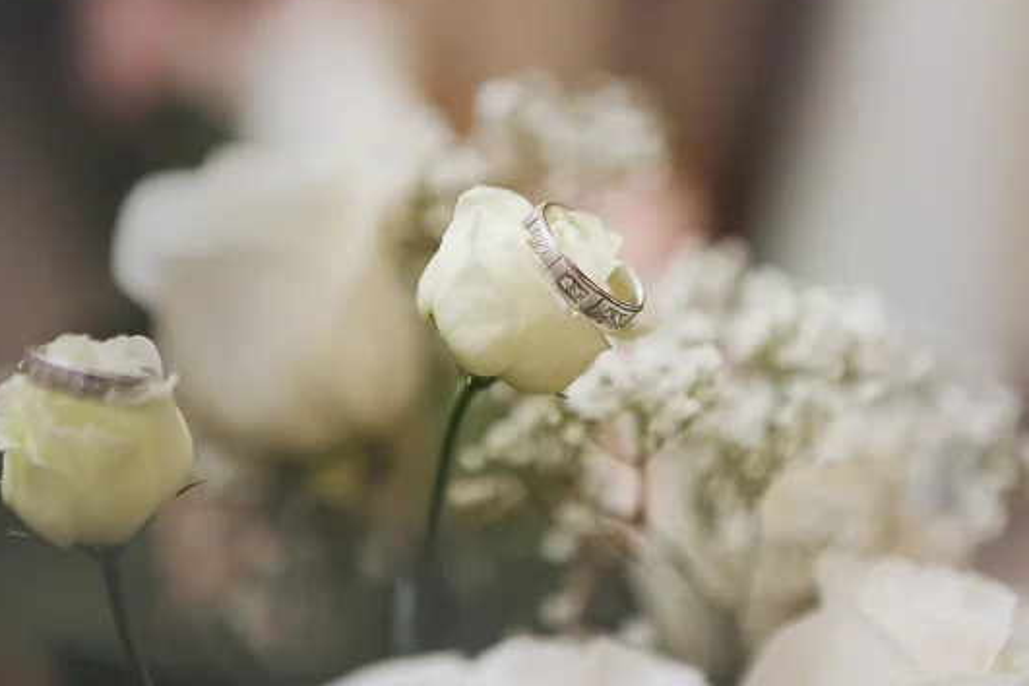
Planning a pinch grasp on the small white rose bud at (516, 293): how wide is it?
1. 31.4 centimetres
2. 14.5 centimetres
3. 3.1 centimetres
4. 6.7 centimetres
=> 3.
the cream rose at (280, 289) how wide
1. 11.2 centimetres
2. 6.0 centimetres
=> 2.
How broad is the green flower stem at (433, 524)?
=> 0.3 centimetres
Next: overall length of the wedding ring at (82, 378).
1. 3.0 centimetres
2. 1.8 centimetres
=> 2.
Give me the range from the camera to the wedding ring at (82, 378).
1. 28.0 centimetres
2. 13.3 centimetres
=> 1.
